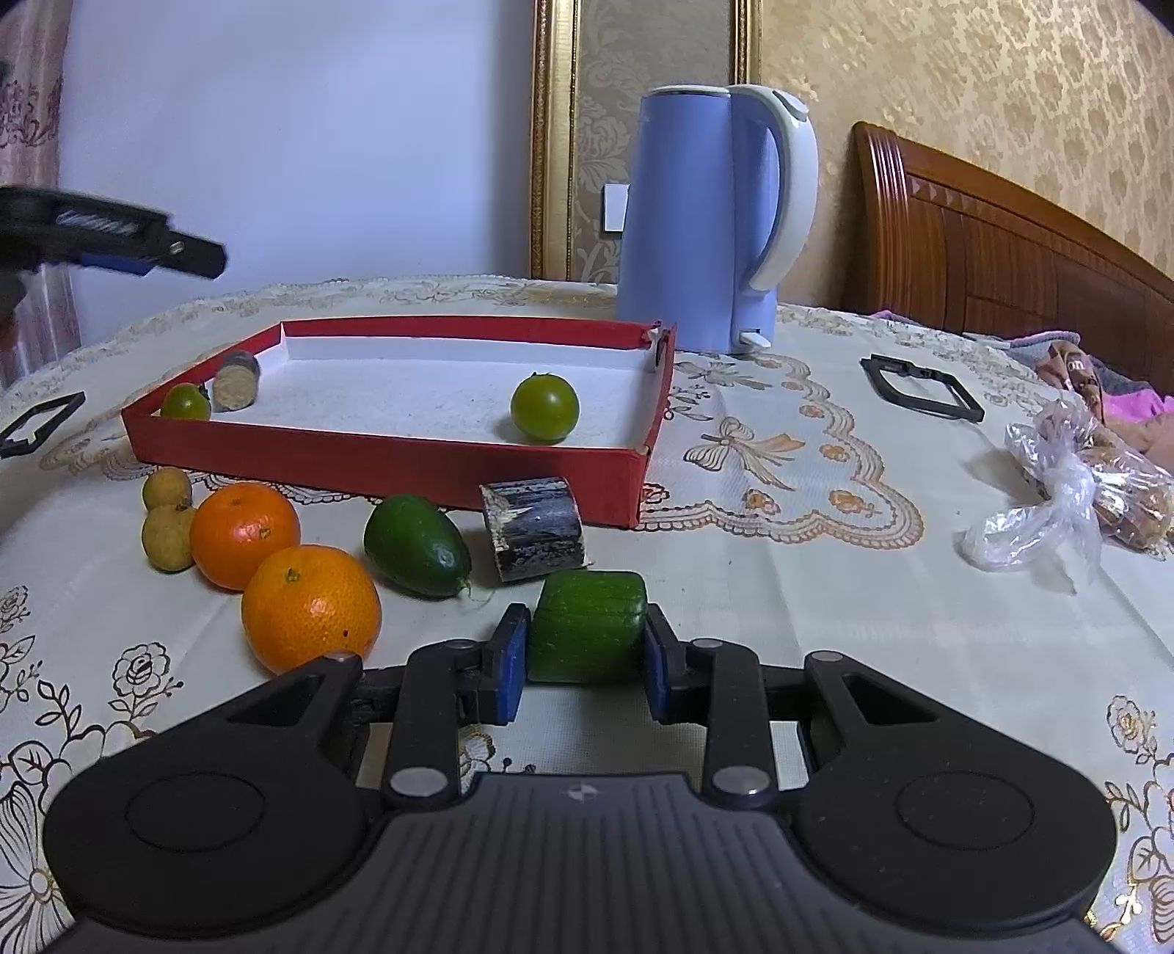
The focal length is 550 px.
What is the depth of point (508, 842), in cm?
4.7
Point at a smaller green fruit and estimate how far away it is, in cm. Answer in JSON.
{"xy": [186, 402], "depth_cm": 27.3}
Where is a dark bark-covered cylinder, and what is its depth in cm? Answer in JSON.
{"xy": [534, 527], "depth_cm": 17.9}
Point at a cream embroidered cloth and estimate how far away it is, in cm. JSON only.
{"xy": [807, 588], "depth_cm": 19.2}
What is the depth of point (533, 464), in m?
0.211
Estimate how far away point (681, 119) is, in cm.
36.2
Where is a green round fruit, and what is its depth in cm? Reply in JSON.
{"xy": [545, 408], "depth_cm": 26.9}
